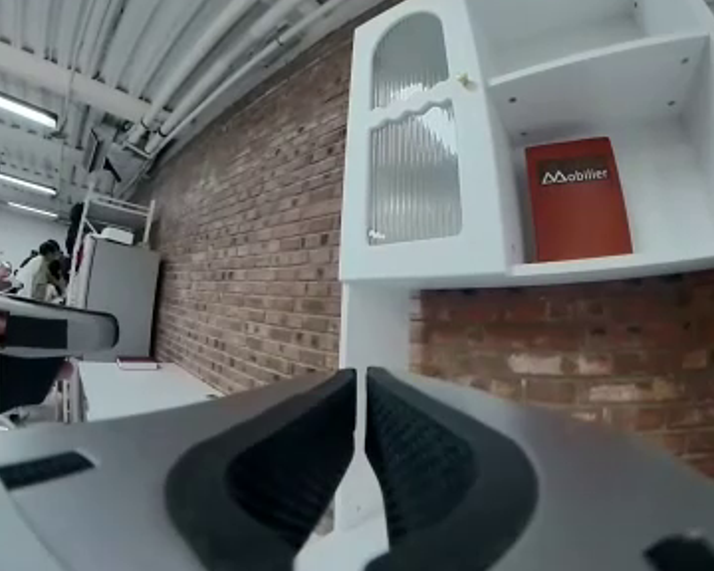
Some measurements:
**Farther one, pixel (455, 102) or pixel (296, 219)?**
Pixel (296, 219)

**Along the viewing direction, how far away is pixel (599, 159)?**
0.43 meters

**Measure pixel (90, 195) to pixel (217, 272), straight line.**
1.75 meters

